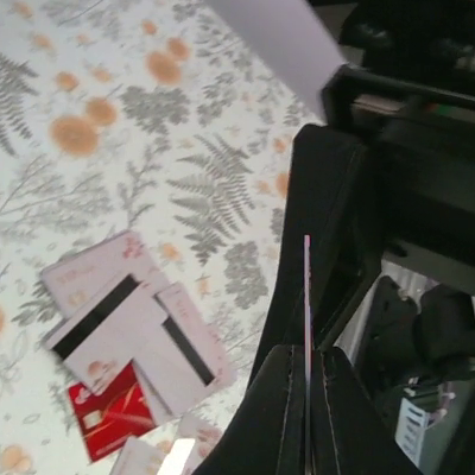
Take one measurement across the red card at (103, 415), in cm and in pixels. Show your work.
Physical size ≈ 4.8 cm
Edges: (79, 424), (144, 402)
Size in pixels = √((144 - 79)² + (424 - 402)²) = 69 px
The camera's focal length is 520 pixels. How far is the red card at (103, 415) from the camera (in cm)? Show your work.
Distance = focal length · physical size / size in pixels = 520 · 4.8 / 69 = 36.2 cm
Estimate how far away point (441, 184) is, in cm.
13.9
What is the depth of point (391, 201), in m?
0.163
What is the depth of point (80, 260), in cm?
40.2
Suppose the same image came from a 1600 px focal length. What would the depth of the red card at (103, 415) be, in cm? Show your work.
Distance = focal length · physical size / size in pixels = 1600 · 4.8 / 69 = 111.3 cm
